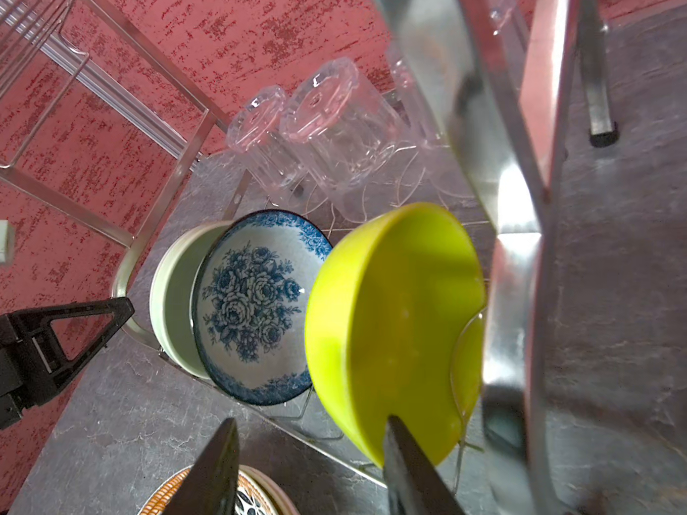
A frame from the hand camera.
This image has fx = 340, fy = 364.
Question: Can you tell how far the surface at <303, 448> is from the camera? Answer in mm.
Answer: It's 282mm away.

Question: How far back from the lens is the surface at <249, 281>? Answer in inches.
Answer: 10.0in.

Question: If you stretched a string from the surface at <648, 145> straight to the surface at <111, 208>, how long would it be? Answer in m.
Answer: They're about 0.808m apart.

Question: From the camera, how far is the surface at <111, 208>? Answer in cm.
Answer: Depth: 66.7cm.

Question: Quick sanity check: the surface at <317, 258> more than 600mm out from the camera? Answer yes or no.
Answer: No

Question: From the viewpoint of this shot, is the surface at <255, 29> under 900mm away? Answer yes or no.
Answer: Yes

